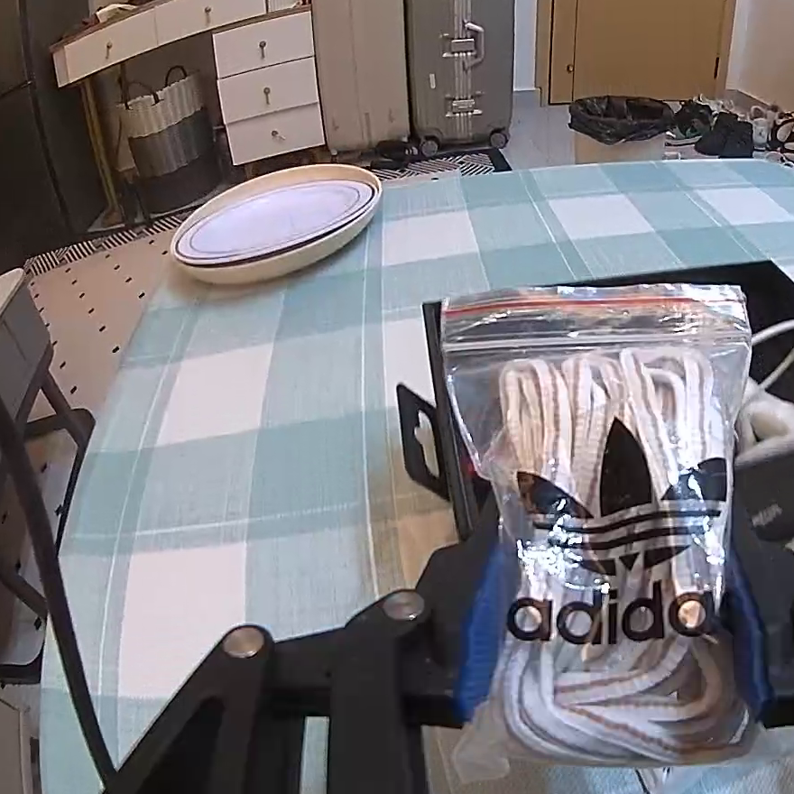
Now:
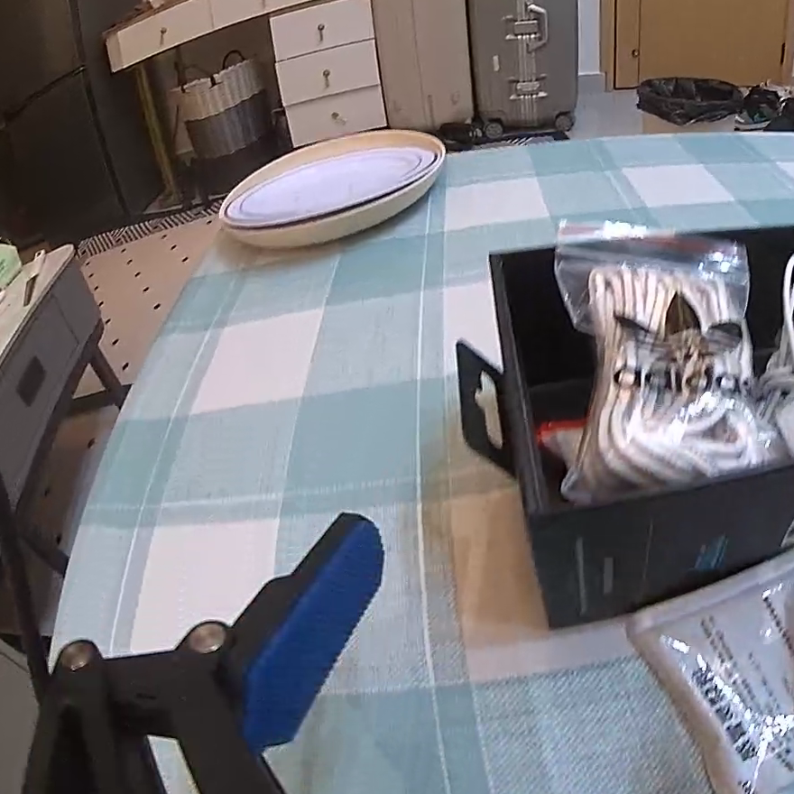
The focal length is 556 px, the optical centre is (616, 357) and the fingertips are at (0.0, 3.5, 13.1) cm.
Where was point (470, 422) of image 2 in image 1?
[410, 455]
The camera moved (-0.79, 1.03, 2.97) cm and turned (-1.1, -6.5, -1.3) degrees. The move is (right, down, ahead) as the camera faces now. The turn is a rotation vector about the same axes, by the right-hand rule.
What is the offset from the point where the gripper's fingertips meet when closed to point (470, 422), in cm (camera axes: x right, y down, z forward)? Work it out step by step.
In image 1: (410, 455)
Lens distortion: too large to triangulate
Depth by eye ≈ 16.8 cm
Right of the camera ≈ -4.6 cm
Down from the camera ≈ 2.0 cm
Offset = (right, down, depth) - fingertips = (-4.6, 2.0, 16.8) - (0.0, 3.5, 13.1) = (-4.6, -1.5, 3.7) cm
Would closing now pinch that exact spot? no
